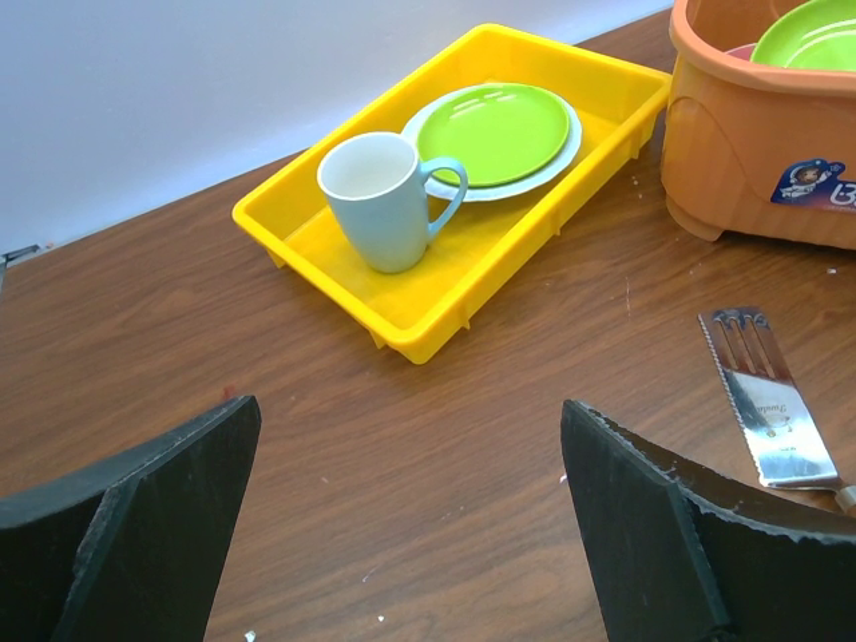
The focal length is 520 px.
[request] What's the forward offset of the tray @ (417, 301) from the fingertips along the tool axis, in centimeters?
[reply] ~24.1 centimeters
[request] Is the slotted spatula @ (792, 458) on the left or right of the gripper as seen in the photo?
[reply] right
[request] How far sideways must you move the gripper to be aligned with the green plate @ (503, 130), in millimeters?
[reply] 77 millimeters right
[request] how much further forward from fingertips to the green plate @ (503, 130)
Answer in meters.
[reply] ~0.403 meters
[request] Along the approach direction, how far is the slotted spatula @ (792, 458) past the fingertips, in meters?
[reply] ~0.078 meters
